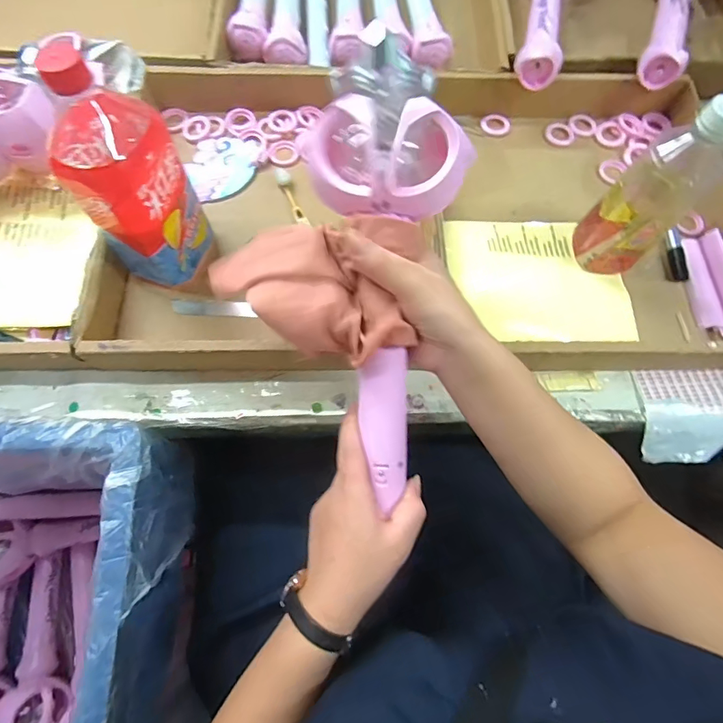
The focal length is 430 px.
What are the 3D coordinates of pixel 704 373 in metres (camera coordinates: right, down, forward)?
(0.369, 0.013, 0.464)

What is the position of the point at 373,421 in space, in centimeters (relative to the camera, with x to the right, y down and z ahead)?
(0.9, 4.6, 32.6)

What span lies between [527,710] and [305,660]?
0.149m

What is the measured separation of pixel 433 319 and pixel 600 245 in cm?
27.6

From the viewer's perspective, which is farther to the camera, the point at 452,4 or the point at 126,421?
the point at 452,4

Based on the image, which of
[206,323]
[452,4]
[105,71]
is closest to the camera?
[206,323]

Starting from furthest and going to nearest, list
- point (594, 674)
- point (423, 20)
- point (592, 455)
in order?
point (423, 20) → point (592, 455) → point (594, 674)

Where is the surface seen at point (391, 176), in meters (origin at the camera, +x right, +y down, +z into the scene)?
(0.019, -0.118, 0.277)

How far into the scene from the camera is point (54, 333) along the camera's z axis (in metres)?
0.428

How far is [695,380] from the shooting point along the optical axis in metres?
0.459

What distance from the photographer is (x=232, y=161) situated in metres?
0.526

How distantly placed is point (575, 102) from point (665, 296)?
0.298 metres

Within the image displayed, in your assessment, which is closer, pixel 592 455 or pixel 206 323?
pixel 592 455

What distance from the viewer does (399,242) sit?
0.300m

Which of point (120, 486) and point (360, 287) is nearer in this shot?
point (360, 287)

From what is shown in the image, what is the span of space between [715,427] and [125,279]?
64.6cm

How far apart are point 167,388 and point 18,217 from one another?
0.243 meters

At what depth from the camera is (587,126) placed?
57.3 centimetres

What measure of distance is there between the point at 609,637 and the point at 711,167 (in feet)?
1.226

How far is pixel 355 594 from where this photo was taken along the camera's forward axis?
29.3 cm

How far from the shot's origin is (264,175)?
1.713 ft

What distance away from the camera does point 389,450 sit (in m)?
0.325

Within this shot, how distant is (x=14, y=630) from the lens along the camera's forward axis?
0.650 metres
